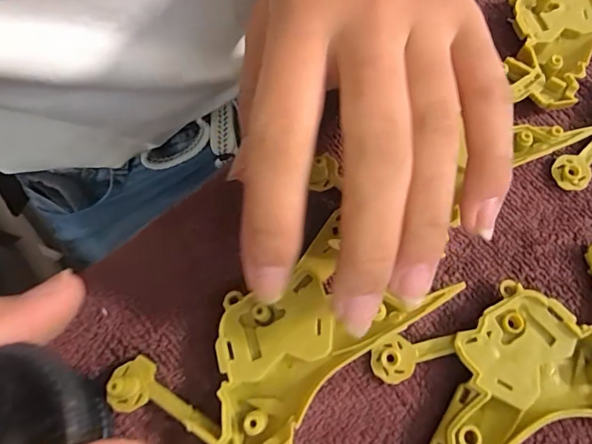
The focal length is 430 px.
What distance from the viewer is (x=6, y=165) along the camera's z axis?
0.275m

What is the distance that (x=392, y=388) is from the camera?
5.68 inches

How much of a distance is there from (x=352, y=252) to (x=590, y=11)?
0.154 metres

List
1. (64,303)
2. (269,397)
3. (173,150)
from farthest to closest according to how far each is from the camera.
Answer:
1. (173,150)
2. (269,397)
3. (64,303)

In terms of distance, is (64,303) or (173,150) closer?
(64,303)

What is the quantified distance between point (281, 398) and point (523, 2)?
17.8 cm

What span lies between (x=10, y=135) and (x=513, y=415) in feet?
0.904

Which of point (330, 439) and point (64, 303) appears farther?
point (330, 439)

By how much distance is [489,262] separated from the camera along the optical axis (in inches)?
5.92

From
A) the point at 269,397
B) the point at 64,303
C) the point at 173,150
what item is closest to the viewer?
the point at 64,303

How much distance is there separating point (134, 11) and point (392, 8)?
0.138 metres

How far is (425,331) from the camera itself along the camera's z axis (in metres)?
0.148

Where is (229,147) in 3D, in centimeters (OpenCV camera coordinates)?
(-4.4, -5.4, 30.7)

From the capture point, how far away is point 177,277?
0.526 ft

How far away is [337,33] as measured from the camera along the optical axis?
0.111 meters

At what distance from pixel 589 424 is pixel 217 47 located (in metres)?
0.232

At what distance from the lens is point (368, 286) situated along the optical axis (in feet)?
0.363

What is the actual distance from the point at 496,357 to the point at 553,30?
13.2 centimetres

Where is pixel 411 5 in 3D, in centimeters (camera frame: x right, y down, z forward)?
(3.3, -6.2, 11.2)

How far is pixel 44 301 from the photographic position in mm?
119

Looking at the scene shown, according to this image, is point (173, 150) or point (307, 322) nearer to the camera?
point (307, 322)

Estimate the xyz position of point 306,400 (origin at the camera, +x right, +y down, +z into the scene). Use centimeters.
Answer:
(0.5, 5.1, 13.6)

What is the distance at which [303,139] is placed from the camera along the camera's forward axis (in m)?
0.106
